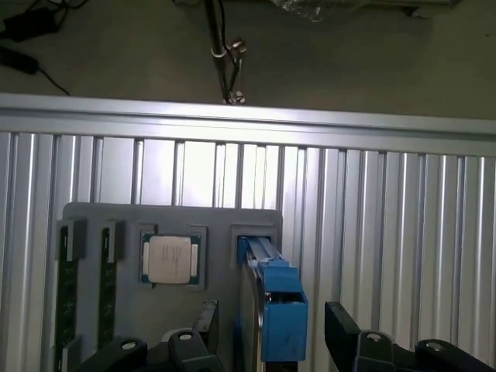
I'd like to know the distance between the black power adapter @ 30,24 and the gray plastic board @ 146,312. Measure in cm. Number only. 129.2
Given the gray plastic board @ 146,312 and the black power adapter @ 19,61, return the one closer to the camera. gray plastic board
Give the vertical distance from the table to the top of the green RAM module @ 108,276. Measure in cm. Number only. 3.1
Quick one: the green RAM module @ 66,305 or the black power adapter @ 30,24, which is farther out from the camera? black power adapter
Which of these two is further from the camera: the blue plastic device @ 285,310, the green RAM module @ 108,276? green RAM module
